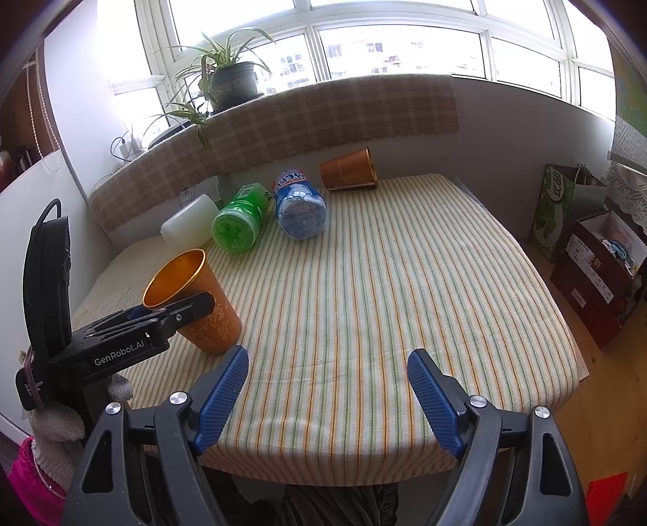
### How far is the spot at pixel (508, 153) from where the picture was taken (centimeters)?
approximately 40.7 centimeters

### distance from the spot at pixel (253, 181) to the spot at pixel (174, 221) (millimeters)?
approximately 193 millimeters

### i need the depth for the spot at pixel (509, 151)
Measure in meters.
approximately 0.403 meters

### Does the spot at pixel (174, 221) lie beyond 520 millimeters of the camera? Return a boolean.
false

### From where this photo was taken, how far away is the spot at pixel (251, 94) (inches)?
approximately 17.9 inches

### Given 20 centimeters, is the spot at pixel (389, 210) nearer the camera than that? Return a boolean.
false

